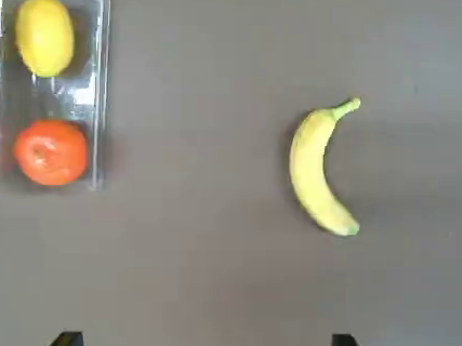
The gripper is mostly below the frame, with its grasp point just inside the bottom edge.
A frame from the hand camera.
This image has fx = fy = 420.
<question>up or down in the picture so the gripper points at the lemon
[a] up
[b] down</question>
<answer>[a] up</answer>
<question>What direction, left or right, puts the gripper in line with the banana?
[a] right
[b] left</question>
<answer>[a] right</answer>
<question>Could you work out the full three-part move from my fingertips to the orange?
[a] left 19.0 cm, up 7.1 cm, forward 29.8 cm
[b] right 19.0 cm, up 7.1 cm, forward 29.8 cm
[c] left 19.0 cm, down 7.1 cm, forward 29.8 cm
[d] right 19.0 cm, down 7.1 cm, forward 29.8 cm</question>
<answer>[a] left 19.0 cm, up 7.1 cm, forward 29.8 cm</answer>
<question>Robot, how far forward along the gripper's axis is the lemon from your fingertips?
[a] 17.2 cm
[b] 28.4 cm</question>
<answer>[b] 28.4 cm</answer>
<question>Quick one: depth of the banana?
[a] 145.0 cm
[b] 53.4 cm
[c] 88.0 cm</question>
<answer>[b] 53.4 cm</answer>
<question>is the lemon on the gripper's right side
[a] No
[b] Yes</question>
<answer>[a] No</answer>
